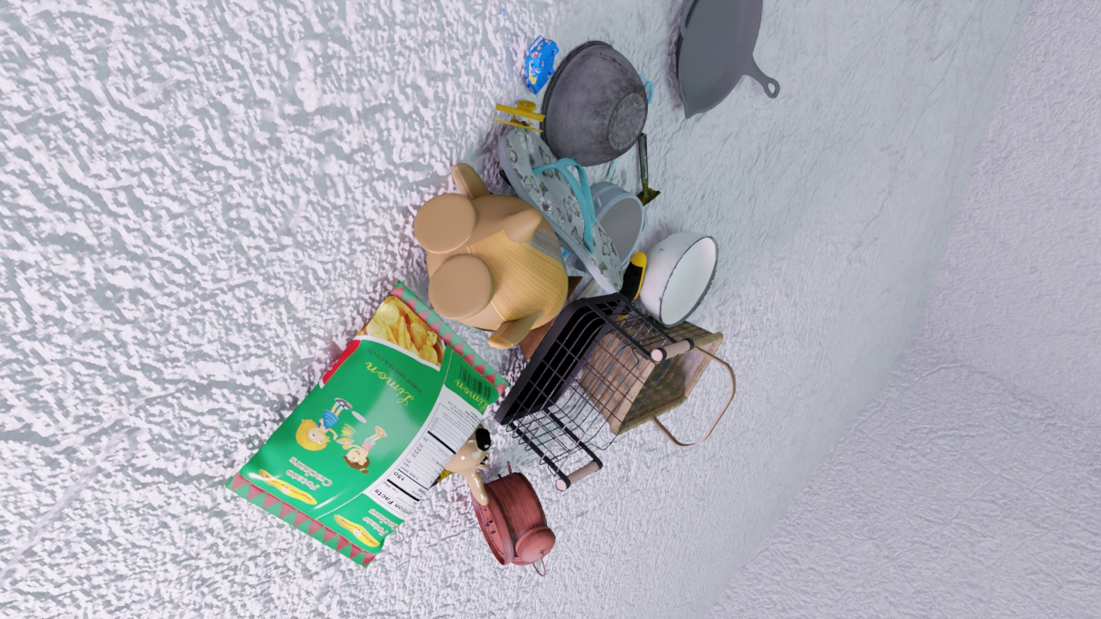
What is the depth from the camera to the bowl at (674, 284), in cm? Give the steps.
Edges: (677, 232), (677, 324)
Actual size across the view: about 14.2 cm
Size in the image = 324 - 232 = 92 px
Focal length: about 790 px
Distance from the camera = focal length * actual size / size in the image = 790 * 14.2 / 92 = 121.9 cm
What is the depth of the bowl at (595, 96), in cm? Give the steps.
Edges: (594, 41), (594, 165)
Actual size across the view: about 14.2 cm
Size in the image = 165 - 41 = 124 px
Distance from the camera = focal length * actual size / size in the image = 790 * 14.2 / 124 = 90.5 cm
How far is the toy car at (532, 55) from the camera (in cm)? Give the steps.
Edges: (505, 5), (530, 92)
Actual size across the view: about 9.2 cm
Size in the image = sqrt((530 - 505)^2 + (92 - 5)^2) = 91 px
Distance from the camera = focal length * actual size / size in the image = 790 * 9.2 / 91 = 79.9 cm
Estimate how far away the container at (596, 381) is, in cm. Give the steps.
Edges: (683, 337), (560, 490)
Actual size across the view: about 26.1 cm
Size in the image = sqrt((683 - 560)^2 + (490 - 337)^2) = 196 px
Distance from the camera = focal length * actual size / size in the image = 790 * 26.1 / 196 = 105.2 cm
